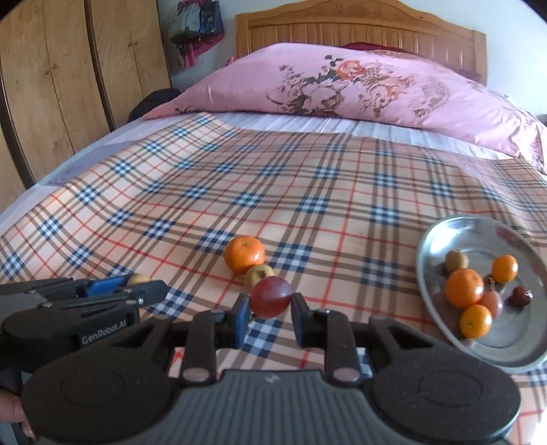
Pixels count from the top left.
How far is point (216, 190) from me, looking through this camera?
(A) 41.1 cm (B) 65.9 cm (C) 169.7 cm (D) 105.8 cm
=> A
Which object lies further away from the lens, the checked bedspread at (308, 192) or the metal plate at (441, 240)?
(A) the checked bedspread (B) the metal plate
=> A
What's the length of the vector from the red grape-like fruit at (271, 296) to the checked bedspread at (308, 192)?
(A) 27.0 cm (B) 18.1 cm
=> A
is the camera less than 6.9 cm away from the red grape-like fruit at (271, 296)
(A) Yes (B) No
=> B
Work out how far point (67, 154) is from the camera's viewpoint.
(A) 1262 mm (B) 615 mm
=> A
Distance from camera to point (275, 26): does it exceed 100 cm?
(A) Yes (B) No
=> A
